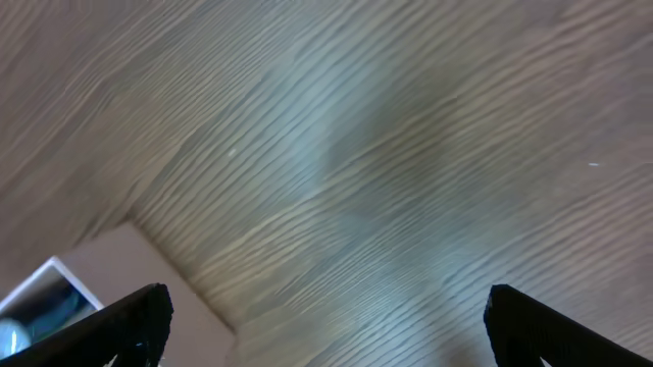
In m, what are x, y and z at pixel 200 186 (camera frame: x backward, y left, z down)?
(-0.364, 0.135, 0.004)

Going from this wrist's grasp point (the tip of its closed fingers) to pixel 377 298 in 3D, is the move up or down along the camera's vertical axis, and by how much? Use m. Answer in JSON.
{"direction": "down", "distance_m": 0.095}

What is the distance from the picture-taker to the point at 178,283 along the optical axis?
37.3 cm

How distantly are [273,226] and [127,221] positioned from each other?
174 mm

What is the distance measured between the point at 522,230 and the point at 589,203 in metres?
0.067

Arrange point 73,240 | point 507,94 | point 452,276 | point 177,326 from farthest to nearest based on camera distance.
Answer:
point 73,240 → point 452,276 → point 177,326 → point 507,94

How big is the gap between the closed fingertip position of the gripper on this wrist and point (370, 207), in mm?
259

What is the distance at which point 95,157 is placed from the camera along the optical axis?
36.9 cm

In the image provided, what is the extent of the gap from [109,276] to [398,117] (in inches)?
12.41

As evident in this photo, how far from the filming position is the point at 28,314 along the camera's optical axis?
13.26 inches

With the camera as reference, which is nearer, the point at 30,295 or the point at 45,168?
the point at 30,295

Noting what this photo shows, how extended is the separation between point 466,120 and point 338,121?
12.5cm

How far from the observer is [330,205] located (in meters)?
0.353

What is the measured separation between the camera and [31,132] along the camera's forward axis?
37.0cm

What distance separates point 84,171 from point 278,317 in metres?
0.279

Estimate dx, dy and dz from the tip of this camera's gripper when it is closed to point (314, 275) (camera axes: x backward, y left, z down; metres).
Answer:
(-0.277, 0.010, 0.071)

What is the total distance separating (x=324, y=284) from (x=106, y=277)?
0.710ft

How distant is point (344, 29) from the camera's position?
315 mm

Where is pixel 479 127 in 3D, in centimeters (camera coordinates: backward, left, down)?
(-32.2, -15.2, -5.3)

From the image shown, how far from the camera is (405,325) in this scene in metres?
0.374

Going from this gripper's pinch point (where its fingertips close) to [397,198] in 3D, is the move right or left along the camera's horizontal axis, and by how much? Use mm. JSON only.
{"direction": "right", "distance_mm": 77}

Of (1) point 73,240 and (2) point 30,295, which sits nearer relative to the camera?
(2) point 30,295

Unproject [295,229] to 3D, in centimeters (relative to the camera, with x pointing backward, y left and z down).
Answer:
(-36.3, 3.1, 5.2)

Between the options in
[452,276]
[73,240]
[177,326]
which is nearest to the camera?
[177,326]

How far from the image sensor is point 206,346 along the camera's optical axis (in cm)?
35.1

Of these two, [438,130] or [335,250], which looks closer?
[438,130]

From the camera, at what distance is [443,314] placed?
366mm
